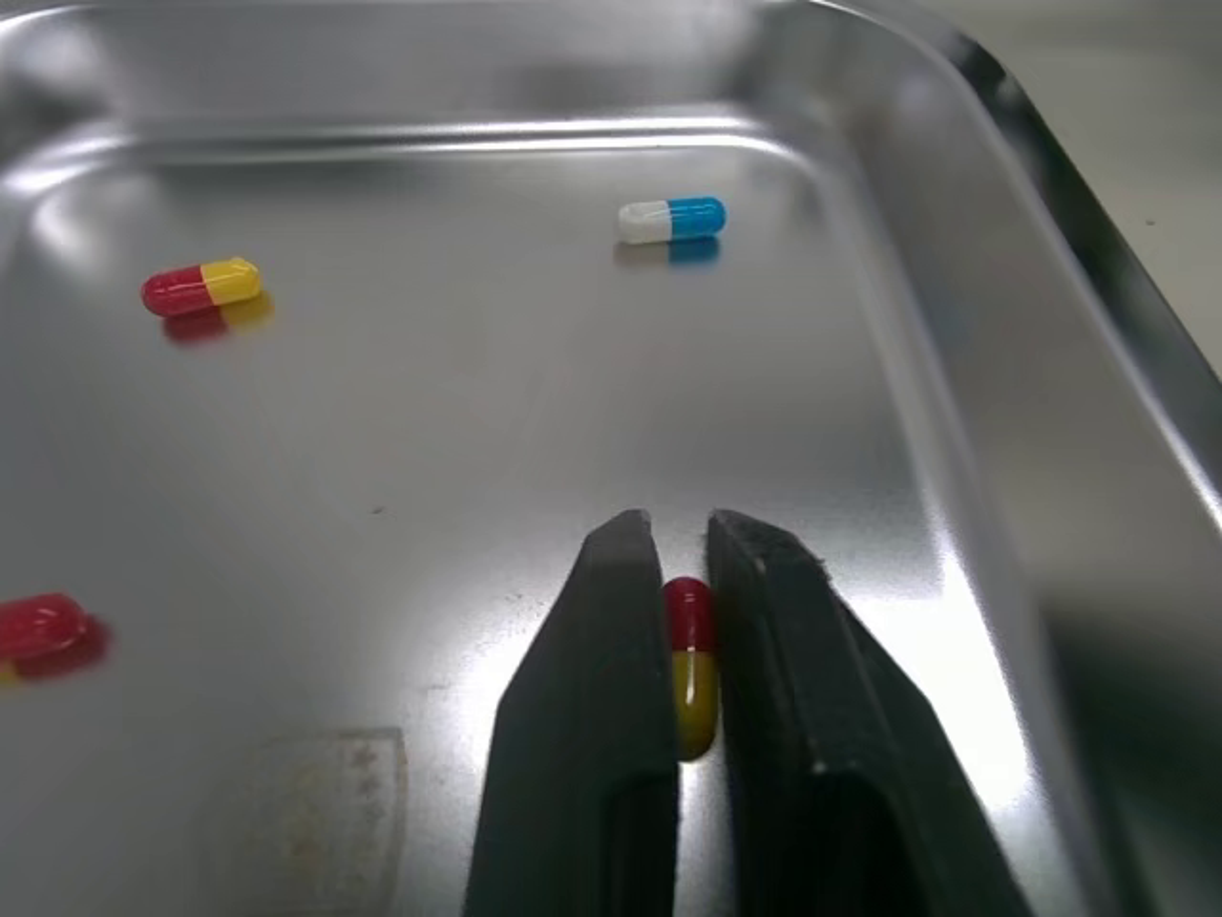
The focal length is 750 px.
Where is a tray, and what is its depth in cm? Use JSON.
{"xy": [319, 511], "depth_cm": 10.7}
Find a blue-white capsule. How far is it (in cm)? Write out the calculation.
Location: (684, 218)
Endpoints: (620, 225), (724, 215)
Size in pixels = √((724 - 620)² + (225 - 215)²) = 104 px
True size ≈ 1.9 cm
Distance from the camera = focal length · true size / size in pixels = 750 · 1.9 / 104 = 13.7 cm
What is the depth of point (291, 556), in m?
0.10
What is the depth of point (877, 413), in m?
0.12
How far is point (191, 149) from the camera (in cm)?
15.1
